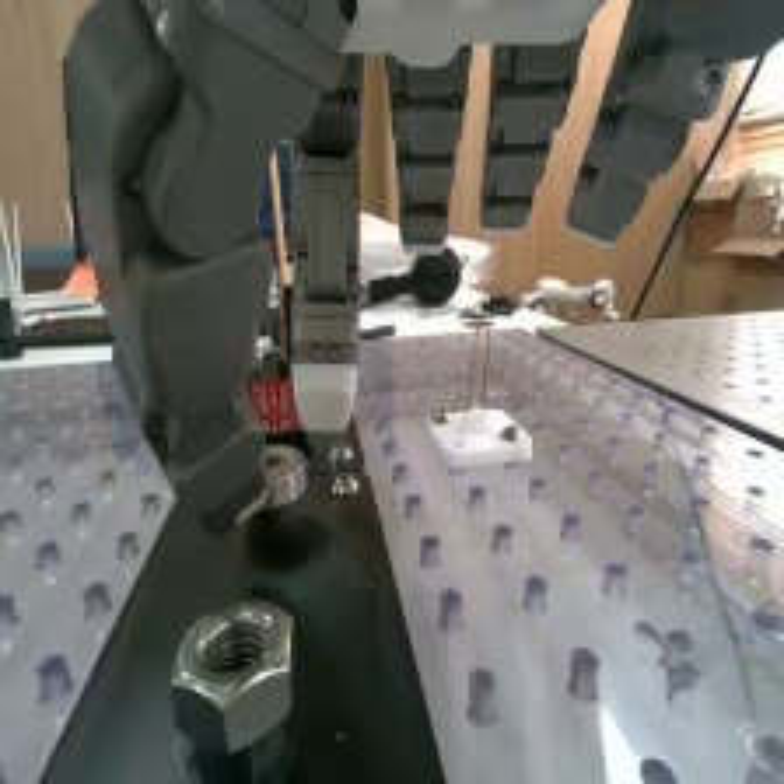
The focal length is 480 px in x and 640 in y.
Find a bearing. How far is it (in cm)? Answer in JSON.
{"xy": [285, 474], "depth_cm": 14.0}
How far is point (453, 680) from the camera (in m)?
0.107
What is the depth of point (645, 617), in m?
0.122
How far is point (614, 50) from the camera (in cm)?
262.6
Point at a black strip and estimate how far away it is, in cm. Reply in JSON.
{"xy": [358, 684], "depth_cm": 9.7}
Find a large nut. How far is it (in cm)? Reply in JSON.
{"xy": [239, 698], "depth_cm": 7.3}
